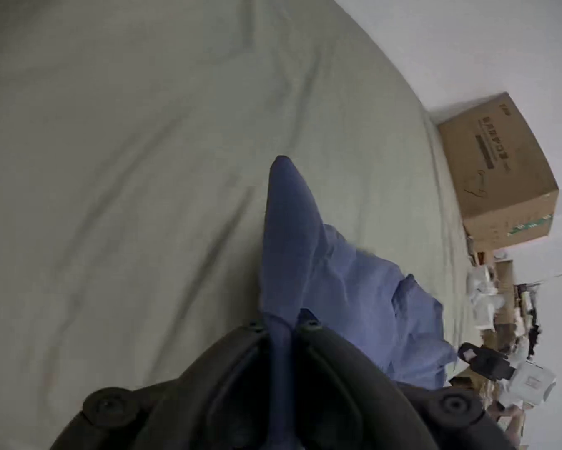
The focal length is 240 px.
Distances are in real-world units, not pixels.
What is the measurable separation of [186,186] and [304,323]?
0.386 feet

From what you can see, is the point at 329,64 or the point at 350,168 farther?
the point at 329,64

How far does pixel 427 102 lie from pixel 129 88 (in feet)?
4.42

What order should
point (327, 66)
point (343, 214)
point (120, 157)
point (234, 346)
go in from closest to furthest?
1. point (234, 346)
2. point (120, 157)
3. point (343, 214)
4. point (327, 66)

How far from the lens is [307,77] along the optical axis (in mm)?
289

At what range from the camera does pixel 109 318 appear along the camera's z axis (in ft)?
0.35

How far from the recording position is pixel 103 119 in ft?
0.40

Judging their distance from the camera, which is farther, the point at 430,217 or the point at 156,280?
the point at 430,217

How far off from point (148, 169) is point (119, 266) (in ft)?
0.22

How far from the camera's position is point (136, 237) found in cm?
12.7

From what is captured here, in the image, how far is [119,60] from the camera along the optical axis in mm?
132

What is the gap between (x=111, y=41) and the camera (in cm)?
12.7

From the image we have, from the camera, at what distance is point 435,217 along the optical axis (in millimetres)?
506

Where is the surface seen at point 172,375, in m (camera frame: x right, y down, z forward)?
(-0.067, 0.094, 0.119)

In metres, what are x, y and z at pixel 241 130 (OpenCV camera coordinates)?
(-0.035, -0.082, 0.195)

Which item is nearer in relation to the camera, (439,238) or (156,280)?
(156,280)

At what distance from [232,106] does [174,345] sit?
19.7cm

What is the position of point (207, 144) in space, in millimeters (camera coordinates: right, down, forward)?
(-57, -62, 172)

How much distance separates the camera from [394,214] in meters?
0.35

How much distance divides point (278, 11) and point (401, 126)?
0.40 metres

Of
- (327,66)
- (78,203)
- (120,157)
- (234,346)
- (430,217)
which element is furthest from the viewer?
(430,217)

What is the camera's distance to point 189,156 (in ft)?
0.53

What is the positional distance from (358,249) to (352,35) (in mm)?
673
